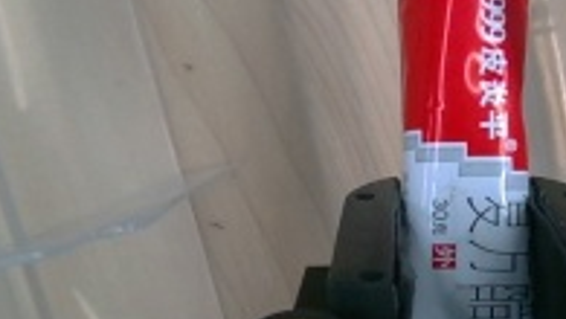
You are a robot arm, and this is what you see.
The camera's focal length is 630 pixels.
Which object, the spot at (242, 62) or the spot at (367, 279), has more distance to the camera? Format: JSON
Answer: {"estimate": "spot at (242, 62)"}
Estimate, in the real 3D scene, the distance from the tube at (465, 100) to the spot at (120, 7). Measure in cm. Format: JSON
Answer: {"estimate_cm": 11.5}
Is the tube at (465, 100) further away from the camera than the spot at (372, 100)? Format: JSON
Answer: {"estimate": false}
distance camera the spot at (53, 33)
Measure in cm. Format: JSON
Answer: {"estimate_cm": 17.6}
